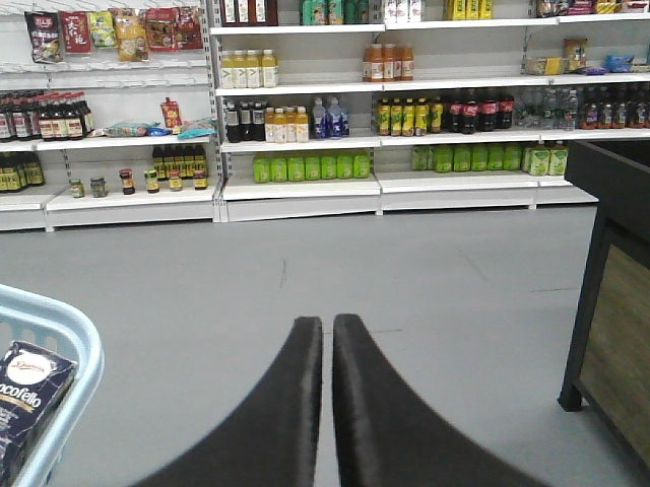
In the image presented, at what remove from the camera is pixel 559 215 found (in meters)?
2.843

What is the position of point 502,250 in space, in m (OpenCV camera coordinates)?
(0.872, 0.116, 2.442)

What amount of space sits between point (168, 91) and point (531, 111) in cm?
217.2

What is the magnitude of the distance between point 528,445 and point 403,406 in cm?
144.9

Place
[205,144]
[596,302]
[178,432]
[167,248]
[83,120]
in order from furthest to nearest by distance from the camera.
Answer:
[205,144]
[83,120]
[167,248]
[178,432]
[596,302]

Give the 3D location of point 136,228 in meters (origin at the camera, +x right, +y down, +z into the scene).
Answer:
(-1.038, 0.014, 2.832)

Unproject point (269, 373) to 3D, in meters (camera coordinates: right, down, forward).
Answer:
(-0.009, 0.026, 0.088)

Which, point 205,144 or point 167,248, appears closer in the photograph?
point 167,248

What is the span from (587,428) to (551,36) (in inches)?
94.89

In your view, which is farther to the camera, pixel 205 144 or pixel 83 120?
pixel 205 144

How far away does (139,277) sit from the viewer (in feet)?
7.483

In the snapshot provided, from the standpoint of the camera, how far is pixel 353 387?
86 millimetres

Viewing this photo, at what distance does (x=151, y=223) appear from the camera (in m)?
2.894

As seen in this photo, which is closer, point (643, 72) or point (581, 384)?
point (581, 384)

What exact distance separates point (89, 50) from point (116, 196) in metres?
0.825

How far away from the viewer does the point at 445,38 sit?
2.938 meters

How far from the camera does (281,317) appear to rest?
1.932 metres

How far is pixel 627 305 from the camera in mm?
1131

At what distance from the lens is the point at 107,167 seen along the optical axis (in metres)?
3.068

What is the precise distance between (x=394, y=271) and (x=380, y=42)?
1433mm

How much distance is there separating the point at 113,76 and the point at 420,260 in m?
2.022

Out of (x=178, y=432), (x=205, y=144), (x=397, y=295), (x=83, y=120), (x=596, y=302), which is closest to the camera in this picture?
(x=596, y=302)

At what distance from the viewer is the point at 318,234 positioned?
8.807ft
